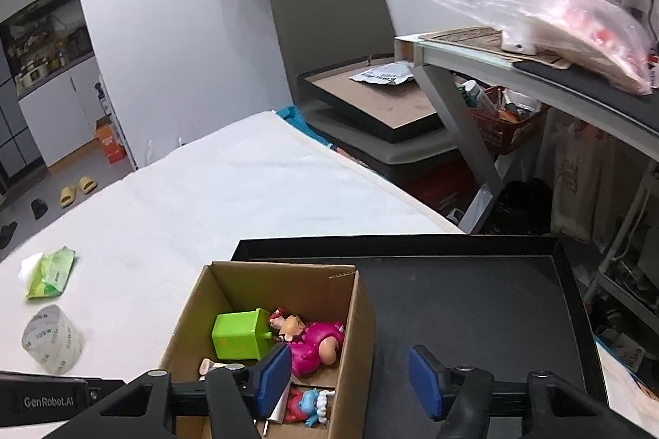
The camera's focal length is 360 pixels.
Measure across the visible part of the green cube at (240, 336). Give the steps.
Real size ≈ 6.3 cm
Edges: (211, 338), (276, 335)
Size in pixels = √((276 − 211)² + (338 − 335)²) = 65 px
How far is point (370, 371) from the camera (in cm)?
30.8
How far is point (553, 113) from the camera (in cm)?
66.1
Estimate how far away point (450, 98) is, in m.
0.49
